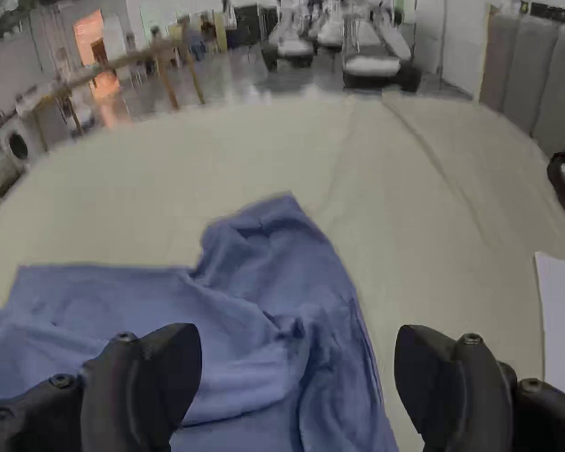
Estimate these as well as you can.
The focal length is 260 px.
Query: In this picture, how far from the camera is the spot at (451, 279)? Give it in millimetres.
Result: 258 mm.
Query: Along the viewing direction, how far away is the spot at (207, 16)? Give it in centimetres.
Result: 521.5 cm.
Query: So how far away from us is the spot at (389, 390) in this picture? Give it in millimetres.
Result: 192 mm.
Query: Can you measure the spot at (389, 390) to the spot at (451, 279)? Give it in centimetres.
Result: 15.2 cm.
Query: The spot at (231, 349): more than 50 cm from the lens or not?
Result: No.
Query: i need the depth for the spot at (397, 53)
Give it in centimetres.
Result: 175.7 cm.
